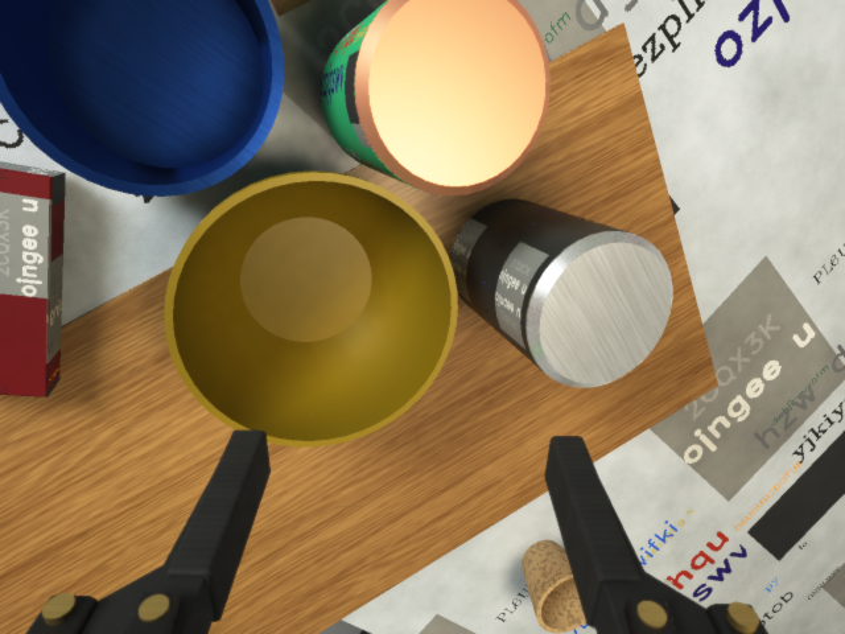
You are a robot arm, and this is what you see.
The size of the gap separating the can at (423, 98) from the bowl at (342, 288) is 0.6cm.
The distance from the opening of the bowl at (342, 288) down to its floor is 6.6cm.
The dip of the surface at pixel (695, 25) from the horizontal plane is 0 deg.
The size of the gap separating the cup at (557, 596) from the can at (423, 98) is 29.5cm.
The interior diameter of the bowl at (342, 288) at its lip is 12.5cm.
